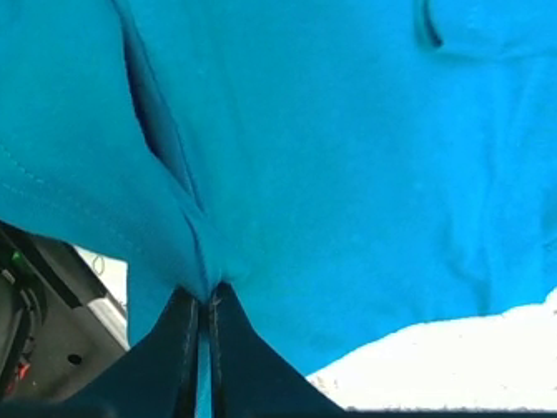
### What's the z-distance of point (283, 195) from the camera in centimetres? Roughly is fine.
The camera sees point (283, 195) at a depth of 20 cm.

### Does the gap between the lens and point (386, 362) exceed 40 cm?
Nope.

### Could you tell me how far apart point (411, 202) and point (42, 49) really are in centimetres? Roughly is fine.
The segment joining point (411, 202) and point (42, 49) has a length of 12 cm.

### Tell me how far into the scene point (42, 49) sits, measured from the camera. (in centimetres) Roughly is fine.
Relative to the camera, point (42, 49) sits at a depth of 16 cm.

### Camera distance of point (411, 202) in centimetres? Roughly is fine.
The z-distance from the camera to point (411, 202) is 21 cm.

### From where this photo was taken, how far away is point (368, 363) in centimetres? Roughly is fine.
From the lens, point (368, 363) is about 28 cm away.

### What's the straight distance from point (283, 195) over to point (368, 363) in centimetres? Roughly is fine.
As the crow flies, point (283, 195) to point (368, 363) is 11 cm.

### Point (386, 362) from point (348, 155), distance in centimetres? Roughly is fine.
Point (348, 155) lies at a distance from point (386, 362) of about 11 cm.

